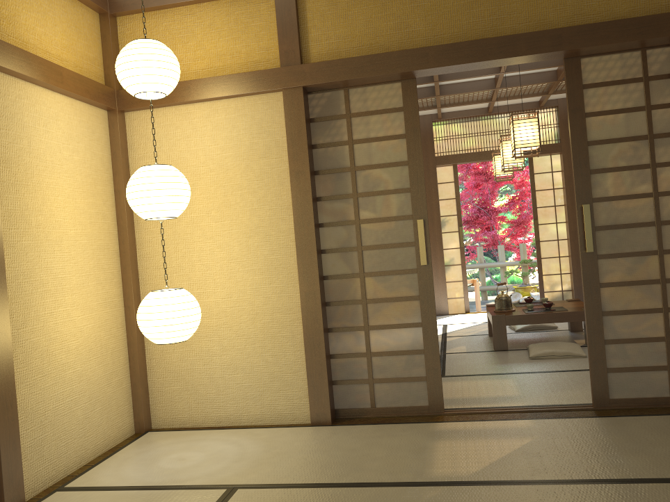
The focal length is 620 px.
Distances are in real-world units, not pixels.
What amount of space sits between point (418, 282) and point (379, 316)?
0.35 metres

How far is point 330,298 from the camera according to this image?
166 inches

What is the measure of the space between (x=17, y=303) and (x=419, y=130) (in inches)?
102

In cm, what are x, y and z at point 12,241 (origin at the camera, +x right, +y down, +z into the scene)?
(-168, -5, 323)

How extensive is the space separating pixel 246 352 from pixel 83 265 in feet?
3.92

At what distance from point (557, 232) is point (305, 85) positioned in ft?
20.1

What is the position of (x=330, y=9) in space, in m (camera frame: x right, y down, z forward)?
(-0.03, -1.59, 4.04)

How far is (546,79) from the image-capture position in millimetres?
7357

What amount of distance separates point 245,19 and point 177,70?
2.84 ft

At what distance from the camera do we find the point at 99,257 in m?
4.02

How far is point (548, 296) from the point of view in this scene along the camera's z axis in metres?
9.06

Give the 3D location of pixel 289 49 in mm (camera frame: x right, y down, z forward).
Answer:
(-302, -1325, 4051)

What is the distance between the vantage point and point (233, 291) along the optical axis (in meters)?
4.21

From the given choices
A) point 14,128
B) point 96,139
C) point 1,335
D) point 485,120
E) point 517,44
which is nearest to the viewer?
point 1,335

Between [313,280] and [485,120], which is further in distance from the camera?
[485,120]

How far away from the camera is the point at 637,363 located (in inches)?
152

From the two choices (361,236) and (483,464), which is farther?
(361,236)

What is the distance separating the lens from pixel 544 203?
9.04 metres

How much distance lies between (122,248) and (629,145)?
11.1 ft

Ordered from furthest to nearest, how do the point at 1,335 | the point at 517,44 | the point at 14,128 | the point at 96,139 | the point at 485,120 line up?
the point at 485,120 > the point at 96,139 > the point at 517,44 > the point at 14,128 > the point at 1,335

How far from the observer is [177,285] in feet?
14.1

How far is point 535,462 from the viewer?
3.07 m

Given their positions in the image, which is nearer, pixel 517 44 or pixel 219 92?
pixel 517 44
